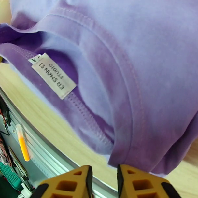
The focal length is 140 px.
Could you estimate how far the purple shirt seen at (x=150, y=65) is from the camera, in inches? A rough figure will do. Roughly 3 in from the viewpoint.
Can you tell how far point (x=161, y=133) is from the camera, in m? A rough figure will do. That's 0.07 m.
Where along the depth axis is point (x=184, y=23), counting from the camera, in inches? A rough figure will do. Its depth is about 2 in.
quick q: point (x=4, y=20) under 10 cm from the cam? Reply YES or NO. NO
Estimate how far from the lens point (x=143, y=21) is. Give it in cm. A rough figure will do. 6 cm or so.
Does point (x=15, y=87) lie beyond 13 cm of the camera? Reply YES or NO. YES
